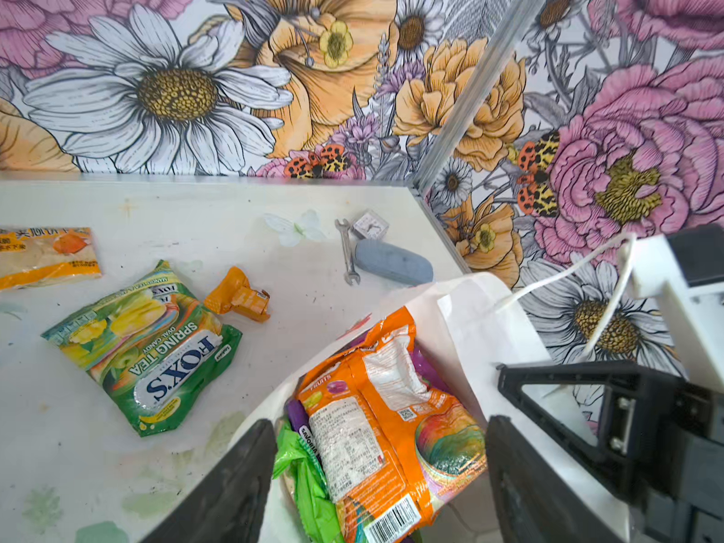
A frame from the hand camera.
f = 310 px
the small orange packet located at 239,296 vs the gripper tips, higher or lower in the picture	higher
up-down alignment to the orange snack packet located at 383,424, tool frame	down by 98 mm
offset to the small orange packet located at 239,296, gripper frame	left by 197 mm, down by 145 mm, forward by 306 mm
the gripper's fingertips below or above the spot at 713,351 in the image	below
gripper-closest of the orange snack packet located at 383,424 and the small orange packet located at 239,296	the orange snack packet
